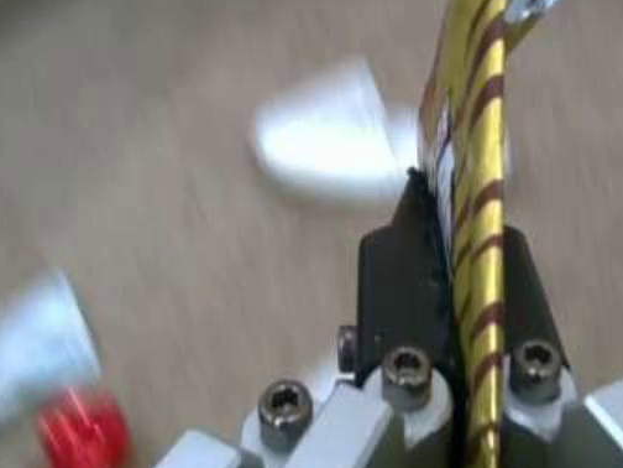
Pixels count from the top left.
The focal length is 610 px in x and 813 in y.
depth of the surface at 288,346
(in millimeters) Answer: Maybe 535 millimeters.
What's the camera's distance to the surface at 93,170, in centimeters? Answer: It's roughly 72.8 centimeters from the lens.
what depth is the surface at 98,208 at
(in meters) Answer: About 0.685 meters from the camera.
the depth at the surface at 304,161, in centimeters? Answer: Roughly 63.7 centimeters from the viewpoint.
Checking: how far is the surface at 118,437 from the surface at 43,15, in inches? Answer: My estimate is 27.5 inches.
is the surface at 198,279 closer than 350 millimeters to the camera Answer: No.
